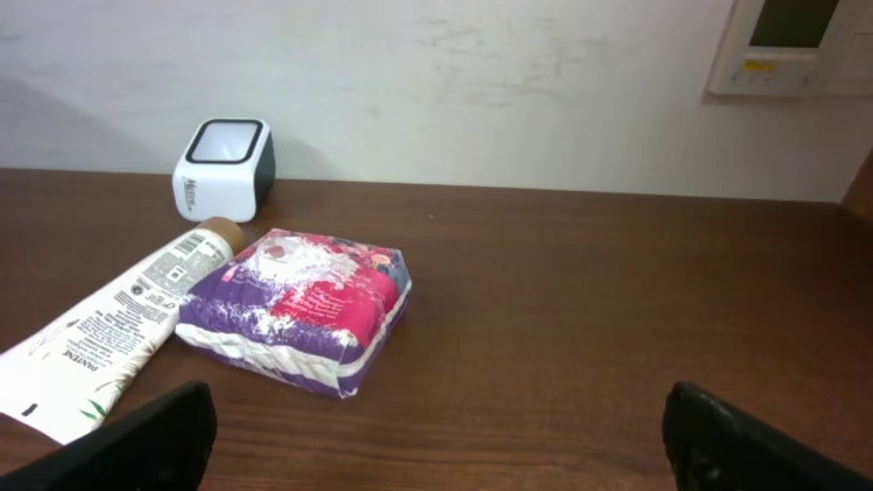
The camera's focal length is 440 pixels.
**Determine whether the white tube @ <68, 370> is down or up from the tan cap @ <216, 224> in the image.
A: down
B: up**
A

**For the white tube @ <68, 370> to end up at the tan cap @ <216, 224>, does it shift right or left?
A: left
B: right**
B

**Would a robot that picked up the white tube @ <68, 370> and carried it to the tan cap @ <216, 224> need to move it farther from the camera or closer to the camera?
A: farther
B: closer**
A

